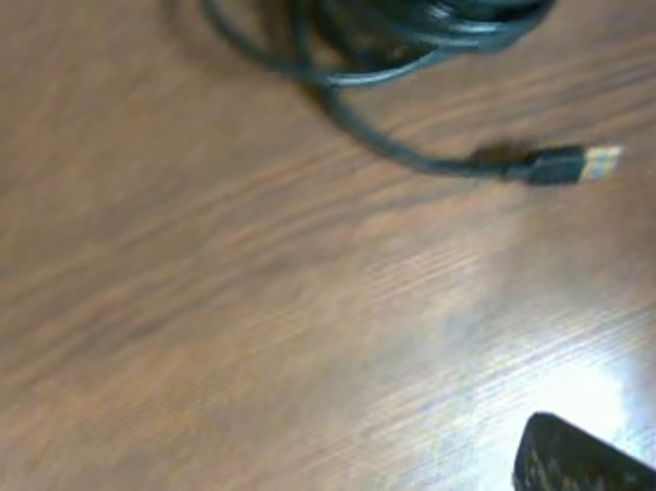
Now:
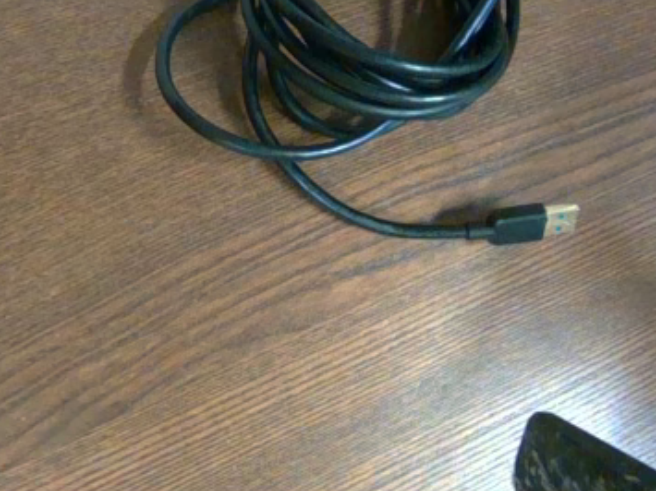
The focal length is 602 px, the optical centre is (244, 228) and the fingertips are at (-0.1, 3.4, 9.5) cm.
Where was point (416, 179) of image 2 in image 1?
[455, 117]
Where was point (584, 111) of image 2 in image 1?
[627, 57]
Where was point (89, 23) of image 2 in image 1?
out of view
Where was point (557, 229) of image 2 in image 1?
[594, 174]
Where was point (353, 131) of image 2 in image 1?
[396, 62]
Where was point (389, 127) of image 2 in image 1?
[434, 58]
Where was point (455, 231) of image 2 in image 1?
[490, 171]
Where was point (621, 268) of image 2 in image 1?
[652, 218]
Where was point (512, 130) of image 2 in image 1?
[553, 72]
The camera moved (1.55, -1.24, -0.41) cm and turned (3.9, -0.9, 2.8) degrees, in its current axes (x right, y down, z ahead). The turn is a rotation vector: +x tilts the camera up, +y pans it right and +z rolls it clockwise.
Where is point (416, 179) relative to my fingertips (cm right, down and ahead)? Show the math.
In image 1: (455, 117)
Lens distortion: small
With the camera's turn undone = (455, 117) rotated by (-3.9, 0.9, -2.8) degrees = (459, 148)
Shift in x = 459 - 416 = 43 px
Pixels from centre = 459 - 244 = 215 px
Depth = (focal length * move right - pixels from centre * move ahead) / shift = (602 * 1.55 - 215 * (-0.41)) / 43 = (933.1 - (-88.15)) / 43 = 1021.25 / 43 = 23.8 cm
Right of the camera = (x - centre x) * depth / focal length = (416 - 244) * 23.8 / 602 = 6.8 cm
Down from the camera = (y - centre y) * depth / focal length = (179 - 228) * 23.8 / 602 = -1.9 cm
Offset = (right, down, depth) - fingertips = (6.8, -1.9, 23.8) - (-0.1, 3.4, 9.5) = (6.9, -5.3, 14.3) cm
If I closed now, would that point be between the fingertips? no
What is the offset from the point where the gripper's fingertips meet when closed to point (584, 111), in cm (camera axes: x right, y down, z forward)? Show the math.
In image 1: (627, 57)
Lens distortion: small
With the camera's turn undone = (627, 57) rotated by (-3.9, 0.9, -2.8) degrees = (626, 81)
Shift in x = 626 - 584 = 42 px
Pixels from centre = 626 - 244 = 382 px
Depth = (focal length * move right - pixels from centre * move ahead) / shift = (602 * 1.55 - 382 * (-0.41)) / 42 = (933.1 - (-156.62)) / 42 = 1089.72 / 42 = 25.9 cm
Right of the camera: about 14.8 cm
Down from the camera: about -5.1 cm
Offset = (right, down, depth) - fingertips = (14.8, -5.1, 25.9) - (-0.1, 3.4, 9.5) = (14.9, -8.5, 16.4) cm
If I closed now, would that point be between the fingertips? no
